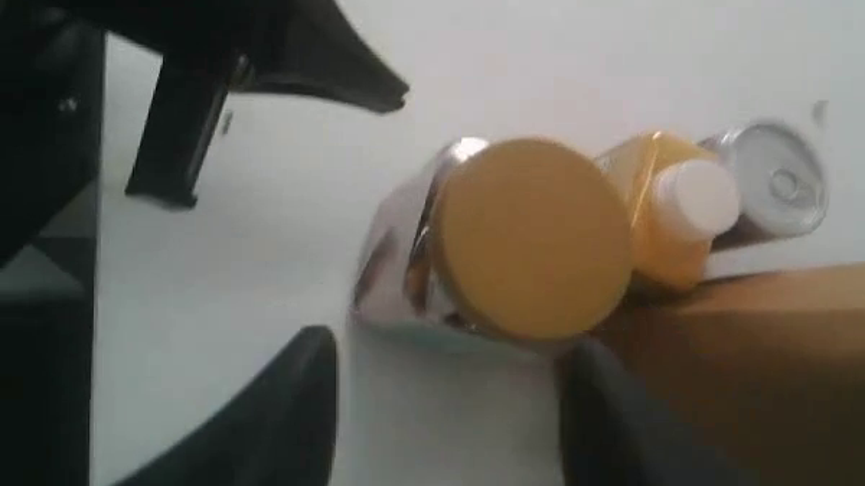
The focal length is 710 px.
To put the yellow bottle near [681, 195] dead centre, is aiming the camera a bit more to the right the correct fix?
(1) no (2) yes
(2)
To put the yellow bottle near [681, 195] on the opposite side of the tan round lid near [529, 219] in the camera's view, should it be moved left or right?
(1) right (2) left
(2)
